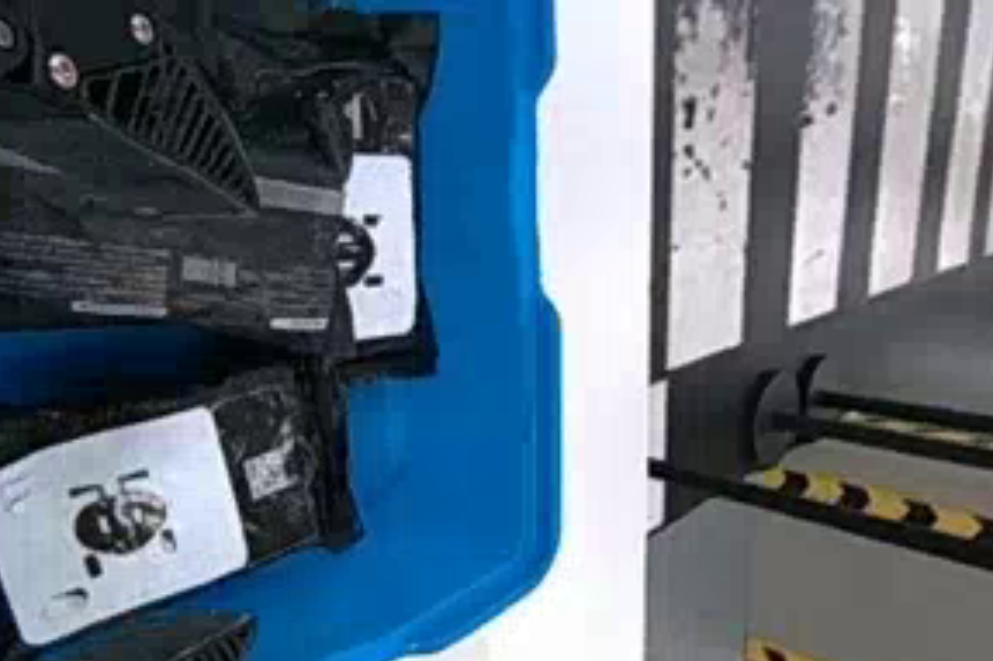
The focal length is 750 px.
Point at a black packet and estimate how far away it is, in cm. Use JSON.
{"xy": [19, 579], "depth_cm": 20.8}
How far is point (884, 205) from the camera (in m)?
2.95
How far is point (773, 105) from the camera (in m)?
2.13
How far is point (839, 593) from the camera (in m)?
2.39
